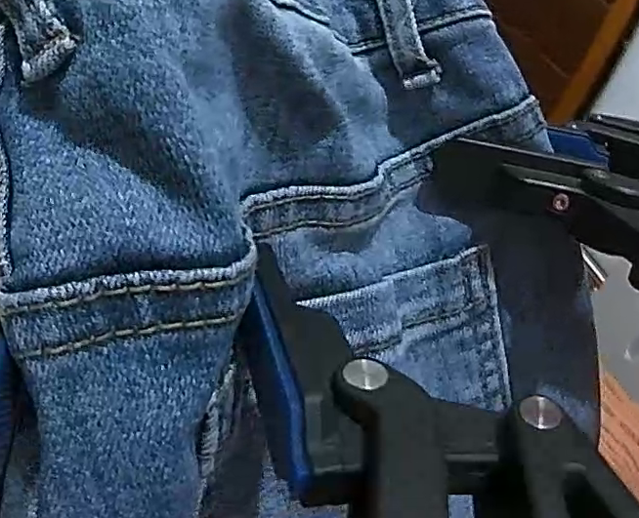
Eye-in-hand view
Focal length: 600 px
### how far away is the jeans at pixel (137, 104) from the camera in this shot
9.1cm

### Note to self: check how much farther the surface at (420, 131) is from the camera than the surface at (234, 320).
7.7cm

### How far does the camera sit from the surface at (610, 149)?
21.4cm

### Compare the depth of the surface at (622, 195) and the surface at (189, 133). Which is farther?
The surface at (622, 195)

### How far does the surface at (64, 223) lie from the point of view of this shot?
8.8cm

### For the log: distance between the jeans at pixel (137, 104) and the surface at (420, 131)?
10.8cm

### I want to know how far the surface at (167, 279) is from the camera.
9.3cm

